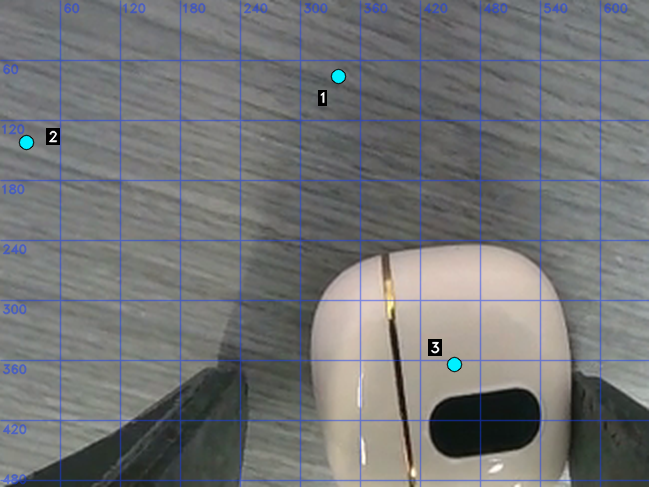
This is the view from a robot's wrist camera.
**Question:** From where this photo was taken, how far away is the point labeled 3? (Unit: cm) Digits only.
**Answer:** 12.4

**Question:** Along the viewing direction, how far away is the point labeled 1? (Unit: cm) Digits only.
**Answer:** 13.4

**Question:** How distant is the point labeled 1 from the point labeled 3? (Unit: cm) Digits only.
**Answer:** 5.1

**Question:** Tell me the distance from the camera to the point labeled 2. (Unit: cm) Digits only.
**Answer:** 14.1

